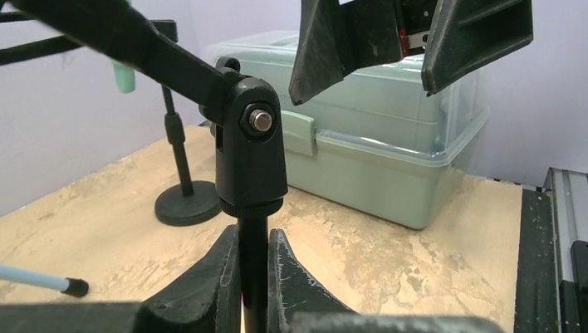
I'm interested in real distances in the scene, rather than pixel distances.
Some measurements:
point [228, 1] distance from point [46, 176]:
0.497 metres.
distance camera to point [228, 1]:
0.760 metres.
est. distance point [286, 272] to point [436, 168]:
0.355 metres.
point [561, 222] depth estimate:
0.481 metres.
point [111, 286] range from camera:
0.409 metres.
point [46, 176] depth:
0.605 metres.
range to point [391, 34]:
0.259 metres.
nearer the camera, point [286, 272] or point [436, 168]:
Point [286, 272].
